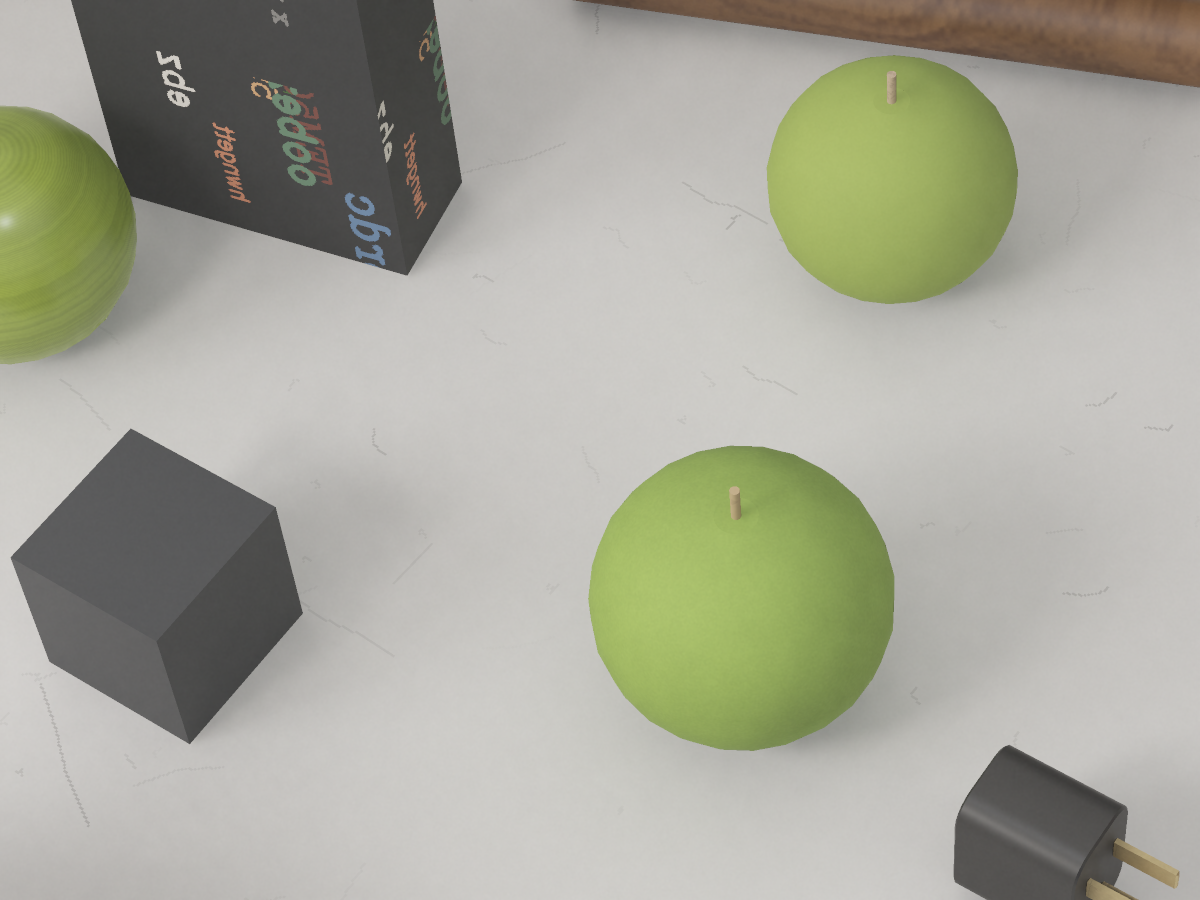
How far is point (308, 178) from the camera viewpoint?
915 mm

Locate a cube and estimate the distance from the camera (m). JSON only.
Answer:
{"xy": [159, 584], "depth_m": 0.817}

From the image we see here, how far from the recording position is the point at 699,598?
782mm

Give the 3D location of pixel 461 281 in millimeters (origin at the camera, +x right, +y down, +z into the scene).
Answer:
(-39, -47, 931)

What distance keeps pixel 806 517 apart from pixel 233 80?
215 millimetres

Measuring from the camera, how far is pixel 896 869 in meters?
0.808

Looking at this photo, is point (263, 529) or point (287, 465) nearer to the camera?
point (263, 529)

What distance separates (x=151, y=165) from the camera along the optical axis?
94.2 centimetres

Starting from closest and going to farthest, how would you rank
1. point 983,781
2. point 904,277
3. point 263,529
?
1. point 983,781
2. point 263,529
3. point 904,277

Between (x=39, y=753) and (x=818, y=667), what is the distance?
0.676 feet

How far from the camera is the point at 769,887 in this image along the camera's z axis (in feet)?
2.649

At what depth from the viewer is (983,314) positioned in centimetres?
91.0

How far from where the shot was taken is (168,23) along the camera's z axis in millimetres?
886

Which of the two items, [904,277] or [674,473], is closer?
[674,473]

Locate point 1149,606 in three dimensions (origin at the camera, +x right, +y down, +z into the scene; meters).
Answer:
(0.141, 0.040, 0.849)

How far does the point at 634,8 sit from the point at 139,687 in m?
0.273

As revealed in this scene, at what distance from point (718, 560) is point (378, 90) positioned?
0.175 meters

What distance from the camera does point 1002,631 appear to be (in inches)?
33.36
